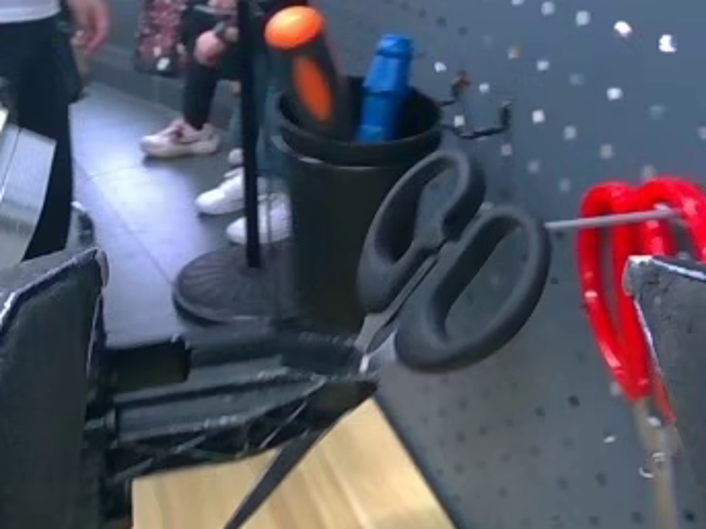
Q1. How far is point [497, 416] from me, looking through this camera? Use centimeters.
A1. Approximately 46.4 centimeters.

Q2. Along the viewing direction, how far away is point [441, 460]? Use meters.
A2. Approximately 0.548 meters.

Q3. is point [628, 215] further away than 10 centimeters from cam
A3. Yep.

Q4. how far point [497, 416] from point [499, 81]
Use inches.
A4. Approximately 7.3 inches.

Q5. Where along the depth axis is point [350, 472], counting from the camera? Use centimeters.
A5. Approximately 57.7 centimeters.

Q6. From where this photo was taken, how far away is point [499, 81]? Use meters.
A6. Approximately 0.394 meters.

